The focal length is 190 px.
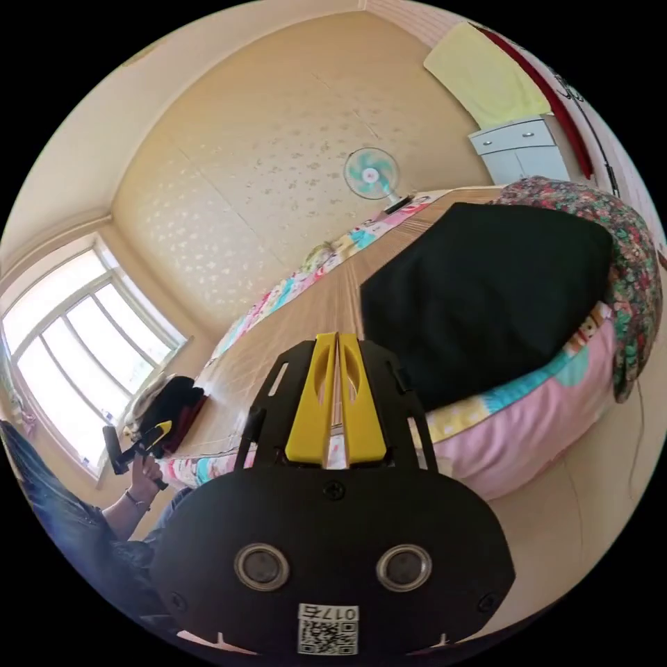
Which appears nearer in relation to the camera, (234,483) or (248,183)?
(234,483)

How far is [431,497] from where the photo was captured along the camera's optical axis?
0.133ft

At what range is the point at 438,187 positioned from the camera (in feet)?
3.622

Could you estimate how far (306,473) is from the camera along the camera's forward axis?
0.049m

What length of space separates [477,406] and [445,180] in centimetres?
175.0

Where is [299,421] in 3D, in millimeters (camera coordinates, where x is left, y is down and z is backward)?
(13, 30, -70)

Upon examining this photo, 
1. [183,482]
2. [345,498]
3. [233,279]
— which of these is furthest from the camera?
[233,279]

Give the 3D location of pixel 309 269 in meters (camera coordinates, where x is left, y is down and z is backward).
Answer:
(0.164, -0.464, -1.217)

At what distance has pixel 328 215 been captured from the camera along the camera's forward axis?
1321mm

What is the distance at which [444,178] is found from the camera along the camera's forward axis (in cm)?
105.9

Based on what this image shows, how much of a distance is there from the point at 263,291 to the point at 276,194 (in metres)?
0.859

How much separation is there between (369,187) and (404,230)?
2.256ft

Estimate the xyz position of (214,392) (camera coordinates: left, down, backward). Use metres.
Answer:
(0.508, 0.219, -0.721)

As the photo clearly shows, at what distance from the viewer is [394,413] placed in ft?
0.234

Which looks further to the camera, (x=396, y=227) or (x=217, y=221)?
(x=217, y=221)

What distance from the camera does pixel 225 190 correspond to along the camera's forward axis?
3.861 feet

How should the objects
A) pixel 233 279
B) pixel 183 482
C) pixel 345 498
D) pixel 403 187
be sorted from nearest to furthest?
1. pixel 345 498
2. pixel 183 482
3. pixel 403 187
4. pixel 233 279

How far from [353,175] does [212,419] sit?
144.8 cm

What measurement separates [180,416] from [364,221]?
5.412 ft

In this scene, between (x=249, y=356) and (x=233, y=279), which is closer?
(x=249, y=356)

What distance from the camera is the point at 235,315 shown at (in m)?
1.881

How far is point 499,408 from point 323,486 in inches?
6.74

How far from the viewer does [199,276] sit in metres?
1.623
